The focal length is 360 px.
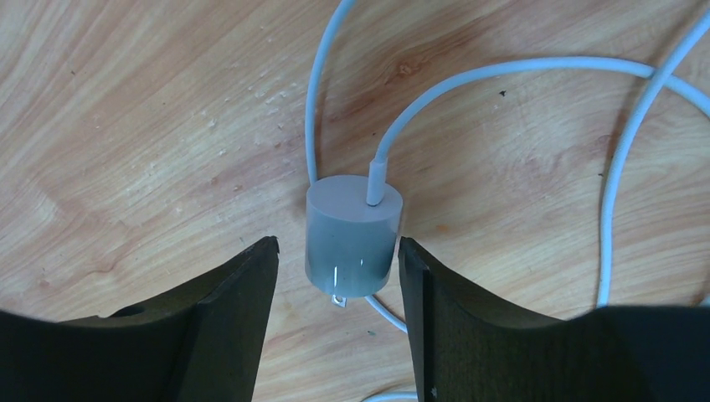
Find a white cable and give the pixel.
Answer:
(502,72)

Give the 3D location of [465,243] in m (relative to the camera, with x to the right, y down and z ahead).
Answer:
(0.048, 0.019, 0.150)

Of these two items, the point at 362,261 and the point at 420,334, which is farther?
the point at 362,261

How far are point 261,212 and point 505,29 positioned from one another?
0.394 feet

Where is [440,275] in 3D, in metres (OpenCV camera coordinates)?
(0.025, 0.021, 0.100)

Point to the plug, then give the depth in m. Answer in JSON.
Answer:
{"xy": [351, 234], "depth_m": 0.121}

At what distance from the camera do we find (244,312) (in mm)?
103

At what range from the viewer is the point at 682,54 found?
10.4 centimetres

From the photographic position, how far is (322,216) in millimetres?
122

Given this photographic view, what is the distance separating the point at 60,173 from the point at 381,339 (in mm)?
186

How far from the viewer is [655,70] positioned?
0.108 metres

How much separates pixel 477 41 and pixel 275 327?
172mm

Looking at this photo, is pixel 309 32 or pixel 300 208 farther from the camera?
pixel 300 208

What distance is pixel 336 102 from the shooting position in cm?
13.5

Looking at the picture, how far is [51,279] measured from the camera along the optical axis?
8.92 inches

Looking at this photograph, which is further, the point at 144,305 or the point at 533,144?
the point at 533,144

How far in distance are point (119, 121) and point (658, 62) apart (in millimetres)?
204

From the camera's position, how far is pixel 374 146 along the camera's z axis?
13.9 centimetres

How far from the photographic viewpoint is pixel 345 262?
0.411 feet
